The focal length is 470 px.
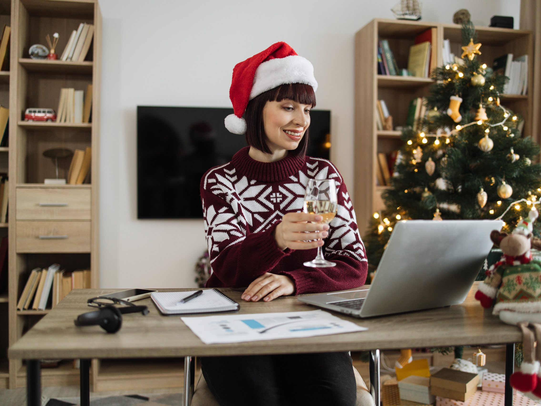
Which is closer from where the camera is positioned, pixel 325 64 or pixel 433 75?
pixel 433 75

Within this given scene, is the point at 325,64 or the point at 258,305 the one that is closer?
the point at 258,305

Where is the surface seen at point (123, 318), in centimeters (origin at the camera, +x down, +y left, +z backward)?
(21, 28, -87)

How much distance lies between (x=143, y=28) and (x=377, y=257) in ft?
6.60

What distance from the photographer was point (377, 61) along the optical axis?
2.95m

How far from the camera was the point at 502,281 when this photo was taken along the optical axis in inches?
34.4

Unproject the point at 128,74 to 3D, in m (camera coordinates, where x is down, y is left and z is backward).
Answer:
(-0.81, 0.89, -2.94)

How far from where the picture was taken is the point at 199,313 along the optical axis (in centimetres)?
91

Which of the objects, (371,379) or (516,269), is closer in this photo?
(516,269)

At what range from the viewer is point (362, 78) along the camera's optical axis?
3057 millimetres

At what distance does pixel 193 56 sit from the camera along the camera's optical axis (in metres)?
3.00

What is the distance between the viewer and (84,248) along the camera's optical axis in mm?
2668

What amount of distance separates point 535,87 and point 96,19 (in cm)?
276

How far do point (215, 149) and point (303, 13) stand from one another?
3.60ft

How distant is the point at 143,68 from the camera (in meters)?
2.95

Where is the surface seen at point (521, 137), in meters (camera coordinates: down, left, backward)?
(-0.46, -1.73, -3.19)

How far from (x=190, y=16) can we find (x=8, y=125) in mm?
1282

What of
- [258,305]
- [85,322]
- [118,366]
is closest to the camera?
[85,322]

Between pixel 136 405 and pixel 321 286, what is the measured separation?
5.57 ft

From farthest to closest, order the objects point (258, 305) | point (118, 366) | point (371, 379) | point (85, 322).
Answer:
point (118, 366), point (371, 379), point (258, 305), point (85, 322)

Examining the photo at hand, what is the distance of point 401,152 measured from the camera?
96.5 inches

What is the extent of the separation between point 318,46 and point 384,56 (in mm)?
447

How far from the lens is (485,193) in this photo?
2.10 meters
